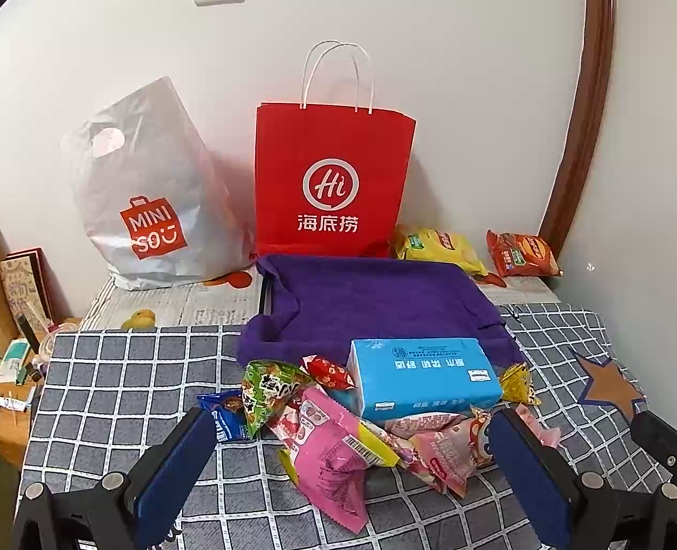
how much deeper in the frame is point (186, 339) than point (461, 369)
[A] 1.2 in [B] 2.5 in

B

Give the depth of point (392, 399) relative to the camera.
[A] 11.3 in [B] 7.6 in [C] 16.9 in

A

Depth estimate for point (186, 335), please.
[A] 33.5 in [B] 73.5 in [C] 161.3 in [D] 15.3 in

D

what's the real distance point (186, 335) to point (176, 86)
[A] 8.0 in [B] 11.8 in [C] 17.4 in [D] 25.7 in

C

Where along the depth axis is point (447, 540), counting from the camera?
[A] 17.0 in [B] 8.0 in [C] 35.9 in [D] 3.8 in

B

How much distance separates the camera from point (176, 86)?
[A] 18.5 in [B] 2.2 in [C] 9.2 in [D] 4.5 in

A

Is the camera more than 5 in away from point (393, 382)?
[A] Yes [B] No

A

